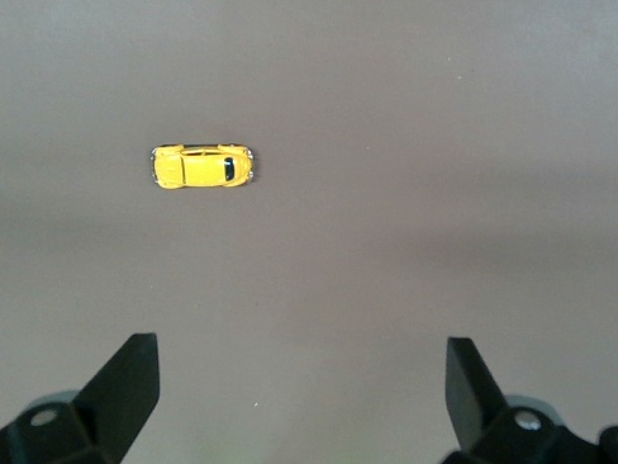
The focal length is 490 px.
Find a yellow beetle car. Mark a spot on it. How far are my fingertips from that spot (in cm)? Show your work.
Where the fingertips would meet: pixel (306, 347), depth ≈ 16.4 cm
Yellow beetle car: pixel (181, 166), depth ≈ 52.9 cm
Forward = object depth - fingertip depth = 52.9 - 16.4 = 36.5 cm
Right of the fingertips ≈ -15.9 cm
Down from the fingertips ≈ -6.3 cm
Total distance = √(forward² + right² + down²) = √(36.5² + (-15.9)² + (-6.3)²) = 40.3 cm
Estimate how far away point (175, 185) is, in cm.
54.1
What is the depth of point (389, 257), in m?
0.579
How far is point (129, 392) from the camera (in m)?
0.130
